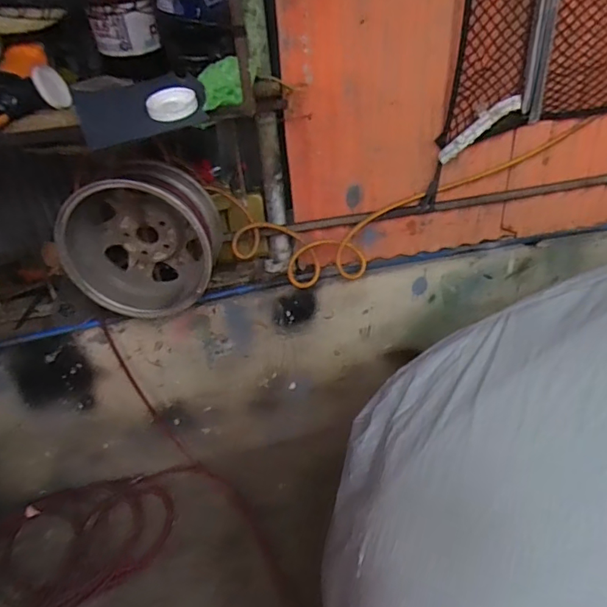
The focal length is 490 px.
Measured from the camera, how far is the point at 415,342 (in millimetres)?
1738

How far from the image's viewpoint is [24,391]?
5.081 ft

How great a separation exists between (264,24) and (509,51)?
0.68 m

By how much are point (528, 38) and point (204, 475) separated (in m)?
1.80

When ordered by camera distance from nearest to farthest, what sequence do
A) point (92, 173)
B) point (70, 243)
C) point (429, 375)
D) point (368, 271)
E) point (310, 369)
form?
1. point (429, 375)
2. point (70, 243)
3. point (92, 173)
4. point (368, 271)
5. point (310, 369)

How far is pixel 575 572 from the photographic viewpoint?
23.76 inches

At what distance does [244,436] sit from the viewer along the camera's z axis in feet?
5.93

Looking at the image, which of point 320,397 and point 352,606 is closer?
point 352,606

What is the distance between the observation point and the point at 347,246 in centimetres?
148.5

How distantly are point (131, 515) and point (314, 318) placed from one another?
98.7 cm

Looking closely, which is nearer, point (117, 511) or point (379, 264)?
point (379, 264)

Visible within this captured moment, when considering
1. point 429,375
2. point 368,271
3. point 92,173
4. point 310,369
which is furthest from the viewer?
point 310,369

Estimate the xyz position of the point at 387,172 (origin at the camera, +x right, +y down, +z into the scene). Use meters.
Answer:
(0.255, -0.398, 1.484)

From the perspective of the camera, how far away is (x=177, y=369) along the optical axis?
5.305ft

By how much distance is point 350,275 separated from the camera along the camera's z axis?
1523mm

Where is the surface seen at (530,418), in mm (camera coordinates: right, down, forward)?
(373, 189, 799)

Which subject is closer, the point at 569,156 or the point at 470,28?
the point at 470,28

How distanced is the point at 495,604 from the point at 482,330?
55.9cm

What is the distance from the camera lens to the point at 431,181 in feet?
4.87

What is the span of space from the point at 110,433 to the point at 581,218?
183.0 cm

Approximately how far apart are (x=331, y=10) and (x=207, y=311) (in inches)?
35.45

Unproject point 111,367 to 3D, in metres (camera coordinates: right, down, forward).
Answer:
(-0.617, 0.204, 1.563)

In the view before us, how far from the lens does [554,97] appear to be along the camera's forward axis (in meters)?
1.45
